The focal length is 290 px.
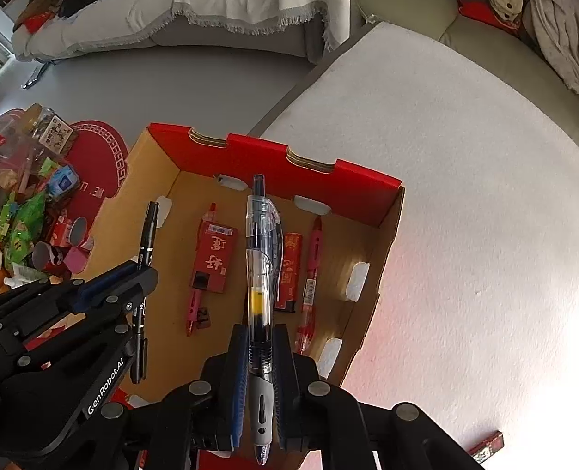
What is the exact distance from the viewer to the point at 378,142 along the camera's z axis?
318 mm

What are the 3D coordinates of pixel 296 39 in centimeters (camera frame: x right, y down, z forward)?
(4.1, -66.6, 80.9)

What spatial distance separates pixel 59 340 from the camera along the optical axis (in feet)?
0.304

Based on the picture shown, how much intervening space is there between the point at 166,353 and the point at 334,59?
1.487ft

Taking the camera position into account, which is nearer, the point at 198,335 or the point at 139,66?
the point at 198,335

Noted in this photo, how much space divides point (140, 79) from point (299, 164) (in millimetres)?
1379

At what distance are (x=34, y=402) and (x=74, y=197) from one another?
0.716 metres

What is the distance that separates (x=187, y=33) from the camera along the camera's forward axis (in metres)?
0.922

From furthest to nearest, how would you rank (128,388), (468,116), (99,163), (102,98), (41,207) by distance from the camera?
(102,98) → (99,163) → (41,207) → (468,116) → (128,388)

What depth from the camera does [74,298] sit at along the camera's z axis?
0.130m

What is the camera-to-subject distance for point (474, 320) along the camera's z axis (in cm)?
24.6

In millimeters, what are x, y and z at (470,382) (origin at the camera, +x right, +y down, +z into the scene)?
(194, 146, 225)

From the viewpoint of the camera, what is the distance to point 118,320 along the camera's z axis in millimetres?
122

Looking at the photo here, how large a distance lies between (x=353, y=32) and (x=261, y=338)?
2.690 ft

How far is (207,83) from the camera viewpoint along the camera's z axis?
1.050 metres

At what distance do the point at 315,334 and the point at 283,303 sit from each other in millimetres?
44

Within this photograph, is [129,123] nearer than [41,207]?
No

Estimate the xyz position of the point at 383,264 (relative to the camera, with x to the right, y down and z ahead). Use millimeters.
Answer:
(67, 20, 197)

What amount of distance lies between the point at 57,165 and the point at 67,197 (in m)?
0.102

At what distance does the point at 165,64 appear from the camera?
1140 mm

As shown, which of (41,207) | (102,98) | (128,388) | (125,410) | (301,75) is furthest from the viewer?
(102,98)

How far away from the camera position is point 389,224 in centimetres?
22.2

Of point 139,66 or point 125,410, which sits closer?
point 125,410
